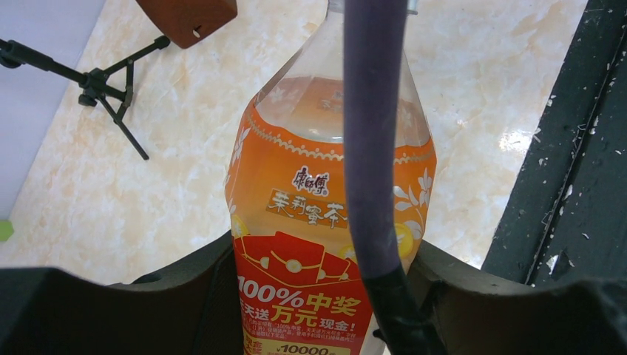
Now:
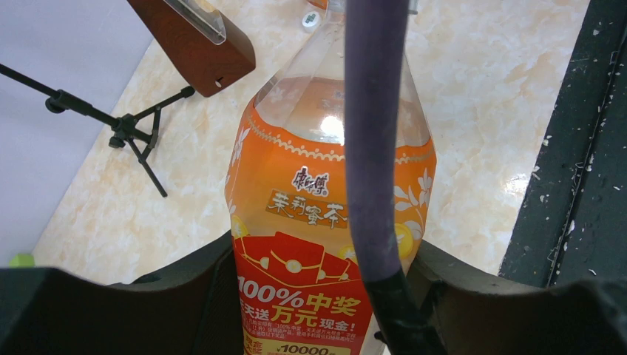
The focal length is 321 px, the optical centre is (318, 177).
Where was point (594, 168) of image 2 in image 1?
[597, 131]
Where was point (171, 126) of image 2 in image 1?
[146, 82]
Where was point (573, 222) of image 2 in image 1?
[571, 186]
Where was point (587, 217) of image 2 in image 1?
[585, 181]
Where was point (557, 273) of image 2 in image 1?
[551, 237]
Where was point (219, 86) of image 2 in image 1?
[198, 37]
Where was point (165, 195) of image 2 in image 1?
[147, 158]
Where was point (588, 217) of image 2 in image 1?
[587, 182]
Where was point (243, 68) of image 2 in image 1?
[223, 15]
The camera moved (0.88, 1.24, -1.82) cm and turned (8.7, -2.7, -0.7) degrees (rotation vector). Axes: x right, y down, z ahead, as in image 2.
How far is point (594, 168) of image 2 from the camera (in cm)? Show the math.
In image 1: (597, 131)
Lens distortion: small
Without the rotation = (597, 131) rotated by (-8.7, 2.7, 0.7) degrees = (622, 183)
Disparity in x = 622 - 594 = 28 px
Pixels from centre = 622 - 318 = 304 px
Depth = (focal length * move right - pixels from centre * move ahead) / disparity = (321 * 0.88 - 304 * (-1.82)) / 28 = (282.48 - (-553.28)) / 28 = 835.76 / 28 = 29.8 cm
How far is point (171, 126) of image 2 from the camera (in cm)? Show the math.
In image 1: (146, 82)
Lens distortion: small
Without the rotation = (146, 82) rotated by (-8.7, 2.7, 0.7) degrees = (171, 133)
Disparity in y = 133 - 126 = 7 px, too small to triangulate
Estimated depth ≈ 54.1 cm
